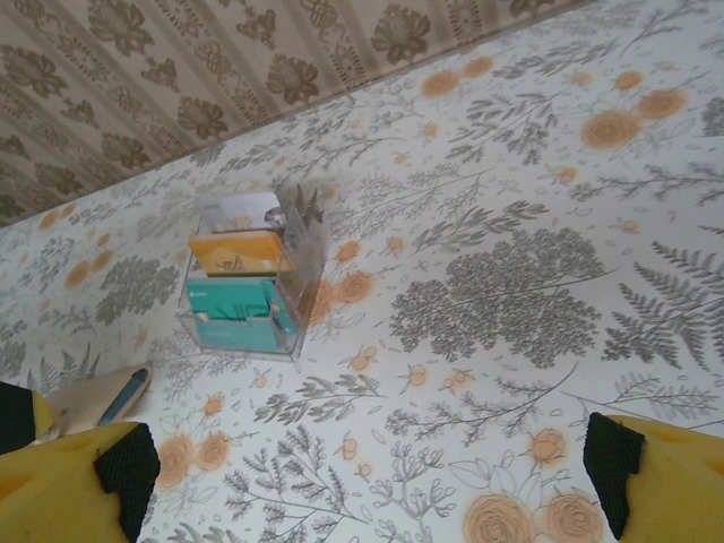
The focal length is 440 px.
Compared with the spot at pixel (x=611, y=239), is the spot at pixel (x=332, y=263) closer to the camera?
Nope.
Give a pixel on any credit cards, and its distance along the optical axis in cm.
(x=235, y=284), 35.5 cm
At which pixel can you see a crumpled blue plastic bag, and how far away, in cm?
Not in the image.
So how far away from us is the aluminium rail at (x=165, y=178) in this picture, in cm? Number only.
Not in the image.
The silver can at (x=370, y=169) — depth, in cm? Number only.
Not in view.
